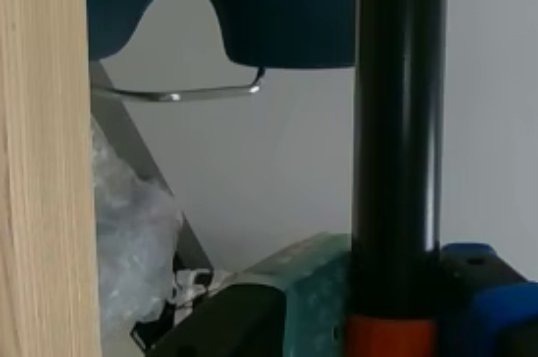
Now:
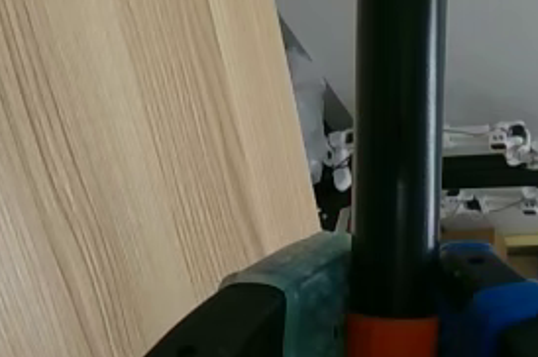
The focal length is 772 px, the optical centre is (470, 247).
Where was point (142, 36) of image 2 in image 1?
out of view
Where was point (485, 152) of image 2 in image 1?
hidden
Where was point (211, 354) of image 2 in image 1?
on the gripper
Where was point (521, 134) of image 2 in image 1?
hidden
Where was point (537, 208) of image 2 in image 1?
out of view
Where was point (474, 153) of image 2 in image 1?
hidden
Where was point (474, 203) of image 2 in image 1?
out of view
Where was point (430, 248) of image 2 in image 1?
on the gripper
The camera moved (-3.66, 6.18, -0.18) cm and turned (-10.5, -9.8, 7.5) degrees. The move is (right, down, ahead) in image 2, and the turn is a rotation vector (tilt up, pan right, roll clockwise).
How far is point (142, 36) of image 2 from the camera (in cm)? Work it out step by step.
Same point in image 1: out of view, so can't triangulate
Estimated depth ≈ 41.5 cm
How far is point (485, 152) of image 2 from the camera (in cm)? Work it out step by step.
Same point in image 1: hidden, so can't triangulate
Estimated depth ≈ 175.4 cm
